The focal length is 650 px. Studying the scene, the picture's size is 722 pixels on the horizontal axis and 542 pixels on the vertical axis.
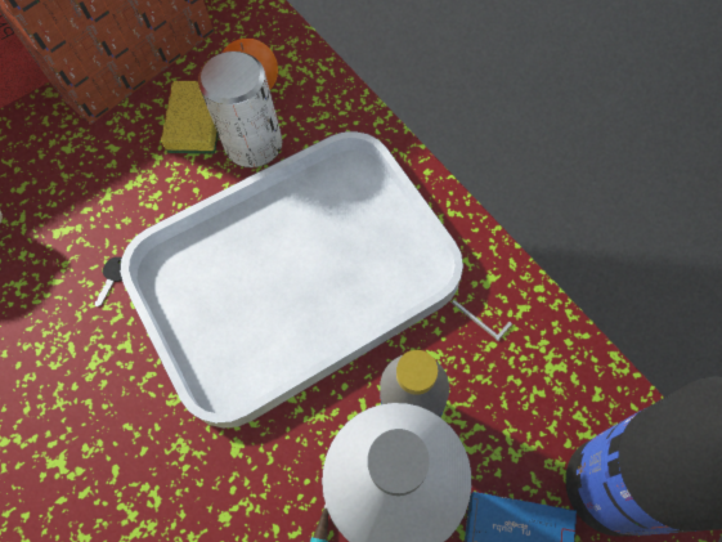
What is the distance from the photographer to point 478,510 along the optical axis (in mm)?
568

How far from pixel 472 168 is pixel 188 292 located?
3.635 ft

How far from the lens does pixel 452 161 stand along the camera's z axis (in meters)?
1.662

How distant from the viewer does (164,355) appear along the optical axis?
637mm

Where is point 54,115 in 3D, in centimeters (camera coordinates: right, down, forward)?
(-36.1, -18.5, 78.9)

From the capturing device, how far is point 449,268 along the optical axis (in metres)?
0.687

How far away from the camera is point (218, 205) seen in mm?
711

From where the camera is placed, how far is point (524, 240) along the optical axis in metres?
1.566

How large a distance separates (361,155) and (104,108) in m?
0.308

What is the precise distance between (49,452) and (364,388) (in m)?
0.302

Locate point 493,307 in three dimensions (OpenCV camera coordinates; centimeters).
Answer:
(13.8, 3.7, 67.1)

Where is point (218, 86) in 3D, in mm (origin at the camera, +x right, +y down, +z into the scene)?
(-139, -180, 644)

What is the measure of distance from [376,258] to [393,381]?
0.221 m

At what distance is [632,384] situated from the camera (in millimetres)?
632

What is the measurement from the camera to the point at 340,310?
0.673 m

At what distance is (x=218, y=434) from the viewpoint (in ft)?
2.075
